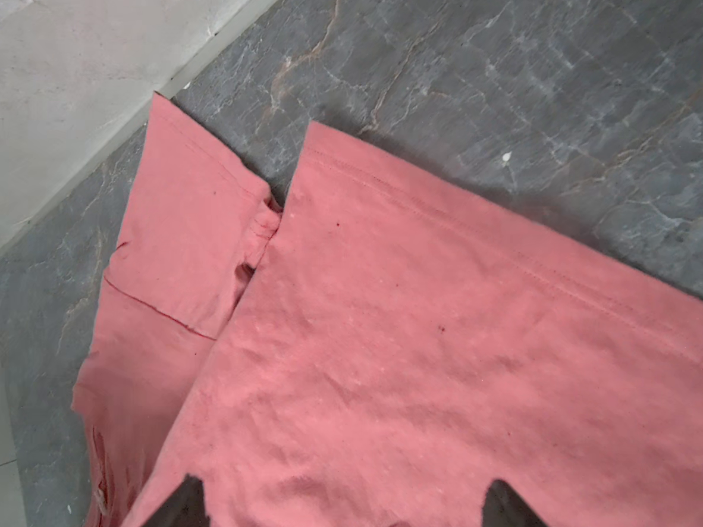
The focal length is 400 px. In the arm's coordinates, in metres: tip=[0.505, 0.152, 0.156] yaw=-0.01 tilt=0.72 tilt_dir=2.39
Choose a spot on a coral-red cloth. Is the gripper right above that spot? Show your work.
Coral-red cloth: at (436, 353)
Going straight down, the gripper lands at: (485, 367)
Error right in the picture ≈ -0.026 m
Error up in the picture ≈ 0.005 m
Picture right, in the arm's axes = (cos(yaw), sin(yaw)) = (cos(-0.01), sin(-0.01)) = (1.000, -0.010)
Picture up, in the arm's axes = (-sin(yaw), cos(yaw)) = (0.010, 1.000)
Move = error right × picture right + error up × picture up = -0.026 × (1.000, -0.010) + 0.005 × (0.010, 1.000) = (-0.026, 0.005) m
New position = tip + move = (0.505, 0.152) + (-0.026, 0.005) = (0.479, 0.157) m
Distance to move = √((-0.026)² + 0.005²) = 0.026 m
Lined up (within 0.02 m)? 0.026 ≥ 0.02, so no
